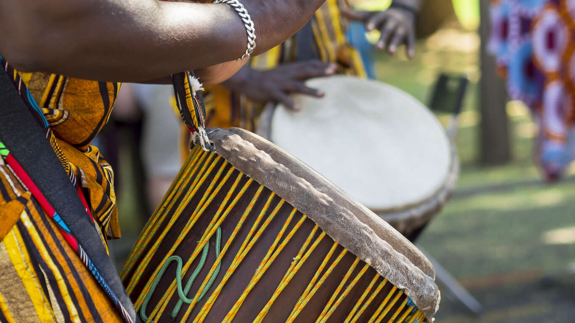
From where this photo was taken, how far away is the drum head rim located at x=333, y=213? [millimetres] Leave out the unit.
1061
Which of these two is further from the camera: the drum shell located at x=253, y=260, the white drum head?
white drum head
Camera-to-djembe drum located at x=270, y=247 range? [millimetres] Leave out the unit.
1095
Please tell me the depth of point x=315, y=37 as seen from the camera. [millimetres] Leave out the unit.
1787
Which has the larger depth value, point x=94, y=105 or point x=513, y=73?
point x=513, y=73
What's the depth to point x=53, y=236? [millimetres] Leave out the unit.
997
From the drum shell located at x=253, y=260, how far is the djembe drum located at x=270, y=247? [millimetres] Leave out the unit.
26
